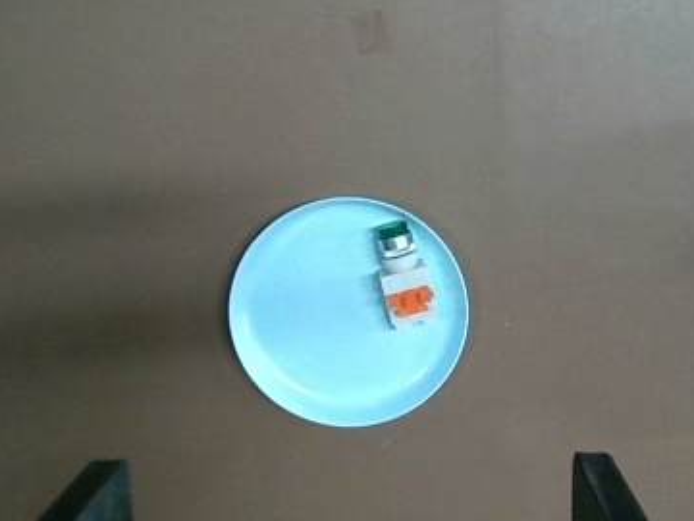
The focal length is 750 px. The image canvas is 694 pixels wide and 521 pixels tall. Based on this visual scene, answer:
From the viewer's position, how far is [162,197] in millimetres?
584

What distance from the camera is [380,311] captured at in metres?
0.594

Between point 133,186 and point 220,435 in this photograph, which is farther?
point 220,435

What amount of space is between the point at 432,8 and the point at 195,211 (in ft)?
0.778

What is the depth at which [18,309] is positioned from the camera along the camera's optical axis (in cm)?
61.1

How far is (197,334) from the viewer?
610mm

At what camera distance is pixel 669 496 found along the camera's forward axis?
2.056 ft

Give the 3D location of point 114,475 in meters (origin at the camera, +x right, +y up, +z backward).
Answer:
(-0.044, -0.041, -0.151)

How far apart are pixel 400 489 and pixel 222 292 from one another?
219mm

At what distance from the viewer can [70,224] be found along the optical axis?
592mm

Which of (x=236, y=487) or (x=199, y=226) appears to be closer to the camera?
(x=199, y=226)

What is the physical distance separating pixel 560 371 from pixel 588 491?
19.20 inches

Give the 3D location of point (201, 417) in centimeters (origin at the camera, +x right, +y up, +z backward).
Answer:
(-11.6, -12.5, -62.7)

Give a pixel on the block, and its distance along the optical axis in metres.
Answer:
(405,292), 0.561 metres

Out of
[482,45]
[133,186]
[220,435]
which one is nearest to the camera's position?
[482,45]

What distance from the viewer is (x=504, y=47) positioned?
542 millimetres

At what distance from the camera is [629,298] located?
586 millimetres

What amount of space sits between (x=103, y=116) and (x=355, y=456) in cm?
33.5
